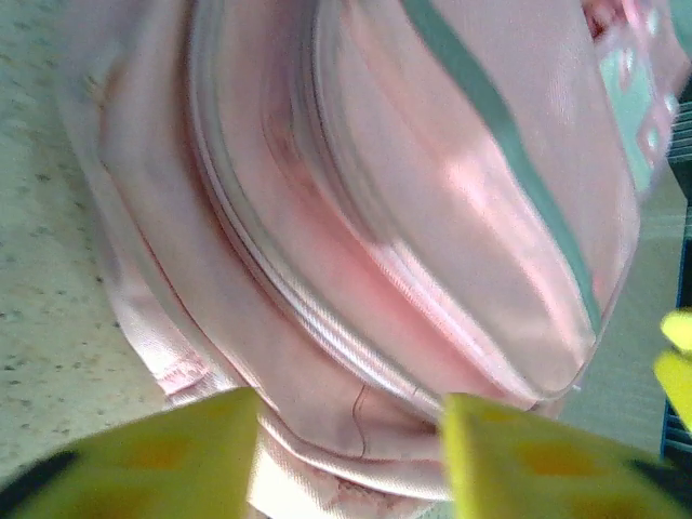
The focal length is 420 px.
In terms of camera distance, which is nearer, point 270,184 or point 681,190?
point 270,184

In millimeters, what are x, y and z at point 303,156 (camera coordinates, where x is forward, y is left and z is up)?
(115, 12, 28)

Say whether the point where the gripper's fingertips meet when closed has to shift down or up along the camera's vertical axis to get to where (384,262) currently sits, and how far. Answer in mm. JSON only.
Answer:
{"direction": "up", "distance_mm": 33}

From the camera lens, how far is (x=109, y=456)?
64 millimetres

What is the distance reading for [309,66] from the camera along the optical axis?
10.8 centimetres

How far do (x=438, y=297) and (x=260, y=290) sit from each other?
0.054 m

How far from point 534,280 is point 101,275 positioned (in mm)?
156

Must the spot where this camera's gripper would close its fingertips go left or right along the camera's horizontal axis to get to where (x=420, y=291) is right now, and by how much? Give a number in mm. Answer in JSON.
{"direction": "right", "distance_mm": 21}

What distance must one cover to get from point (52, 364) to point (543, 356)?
6.75 inches

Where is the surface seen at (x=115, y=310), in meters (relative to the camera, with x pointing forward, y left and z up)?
(0.153, 0.084, -0.019)

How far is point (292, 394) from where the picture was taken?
131 millimetres

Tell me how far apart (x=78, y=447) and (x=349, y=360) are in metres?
0.078

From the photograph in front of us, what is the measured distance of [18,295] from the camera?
0.135m

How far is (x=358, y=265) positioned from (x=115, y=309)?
9.4 centimetres

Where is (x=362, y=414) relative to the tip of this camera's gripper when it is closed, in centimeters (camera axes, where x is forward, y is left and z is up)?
(4.5, -0.4, -1.7)

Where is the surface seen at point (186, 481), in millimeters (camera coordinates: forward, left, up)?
(58, 22, -31)

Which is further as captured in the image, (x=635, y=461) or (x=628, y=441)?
(x=628, y=441)

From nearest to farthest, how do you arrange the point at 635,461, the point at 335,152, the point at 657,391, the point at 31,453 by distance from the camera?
the point at 635,461 → the point at 335,152 → the point at 31,453 → the point at 657,391

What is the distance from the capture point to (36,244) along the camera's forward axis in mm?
138

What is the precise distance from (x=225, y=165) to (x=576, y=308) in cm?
13.7

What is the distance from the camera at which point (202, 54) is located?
0.114 m

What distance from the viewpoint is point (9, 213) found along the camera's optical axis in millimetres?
134

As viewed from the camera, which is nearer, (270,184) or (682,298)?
(270,184)

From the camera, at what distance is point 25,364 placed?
0.136 meters

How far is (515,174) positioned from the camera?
0.141 meters

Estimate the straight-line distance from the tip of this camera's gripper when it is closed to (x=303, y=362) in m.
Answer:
0.042

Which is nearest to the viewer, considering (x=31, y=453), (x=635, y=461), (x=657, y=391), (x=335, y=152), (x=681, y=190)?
(x=635, y=461)
